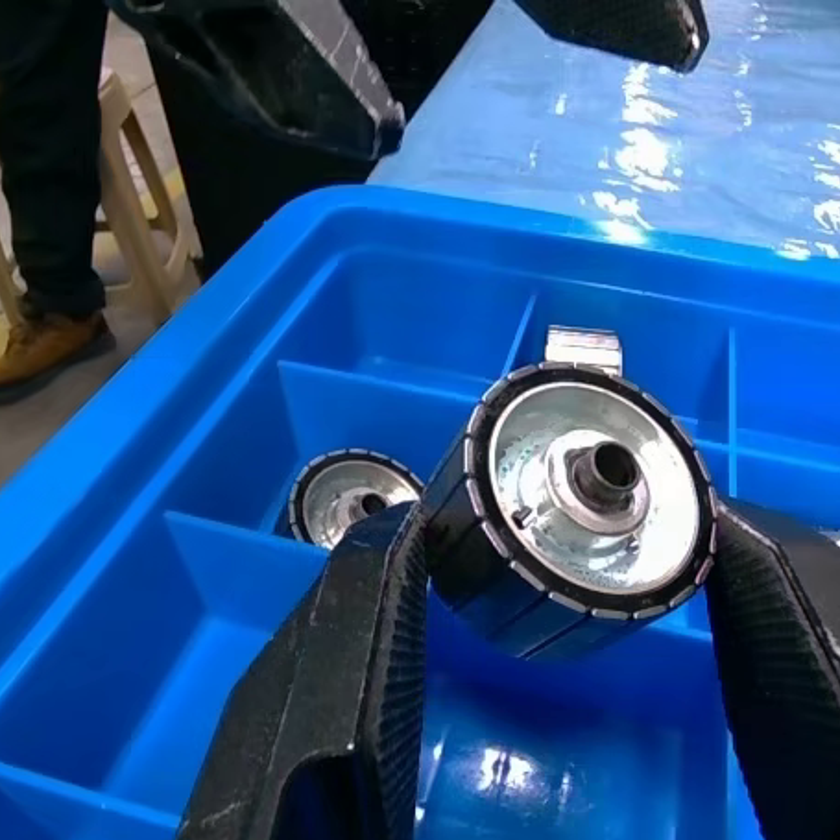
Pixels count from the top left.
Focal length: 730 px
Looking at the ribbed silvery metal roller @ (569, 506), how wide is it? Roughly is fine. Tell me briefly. Best guess: 33 millimeters.
